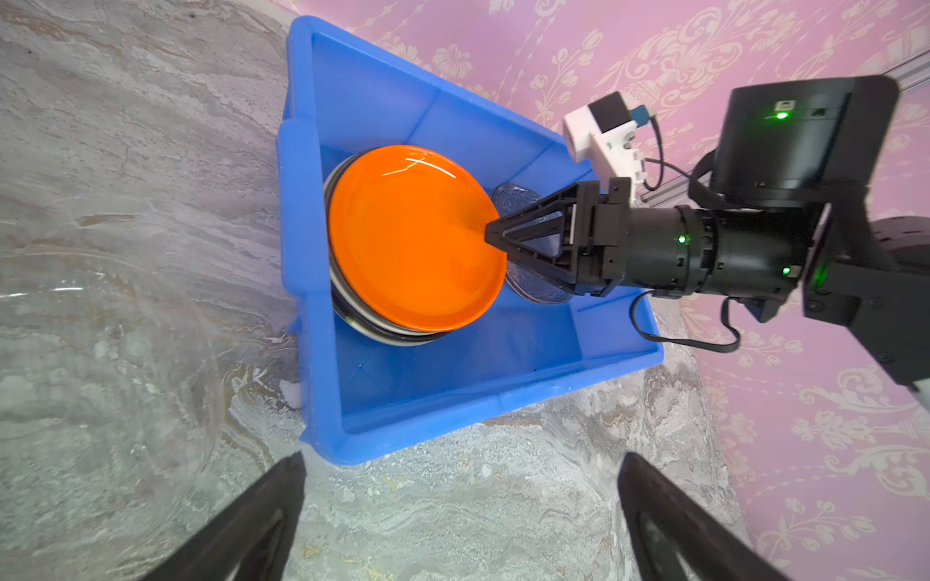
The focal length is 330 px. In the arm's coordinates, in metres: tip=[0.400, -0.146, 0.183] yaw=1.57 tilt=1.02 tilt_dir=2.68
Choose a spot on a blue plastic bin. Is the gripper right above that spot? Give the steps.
Blue plastic bin: at (385, 396)
Where the gripper would land: (365, 461)
Offset right in the picture ≈ 0.049 m
Offset up in the picture ≈ 0.036 m
Picture right, in the arm's axes = (cos(yaw), sin(yaw)) = (cos(1.57), sin(1.57)) = (0.001, 1.000)
Picture up, in the arm's axes = (-sin(yaw), cos(yaw)) = (-1.000, 0.001)
Move = offset right × picture right + offset up × picture up = 0.049 × (0.001, 1.000) + 0.036 × (-1.000, 0.001) = (-0.036, 0.049) m
Target = tip + move = (0.400, -0.146) + (-0.036, 0.049) = (0.364, -0.097) m
Distance to move = √((-0.036)² + 0.049²) = 0.061 m
Lined up (within 0.02 m)? 0.061 ≥ 0.02, so no
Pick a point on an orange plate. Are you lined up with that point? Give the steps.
Orange plate: at (411, 212)
Where the gripper would land: (365, 461)
Offset right in the picture ≈ 0.041 m
Offset up in the picture ≈ 0.169 m
Picture right, in the arm's axes = (cos(yaw), sin(yaw)) = (cos(1.57), sin(1.57)) = (0.001, 1.000)
Picture up, in the arm's axes = (-sin(yaw), cos(yaw)) = (-1.000, 0.001)
Move = offset right × picture right + offset up × picture up = 0.041 × (0.001, 1.000) + 0.169 × (-1.000, 0.001) = (-0.169, 0.041) m
Target = tip + move = (0.400, -0.146) + (-0.169, 0.041) = (0.231, -0.105) m
Distance to move = √((-0.169)² + 0.041²) = 0.174 m
Lined up (within 0.02 m)? 0.174 ≥ 0.02, so no
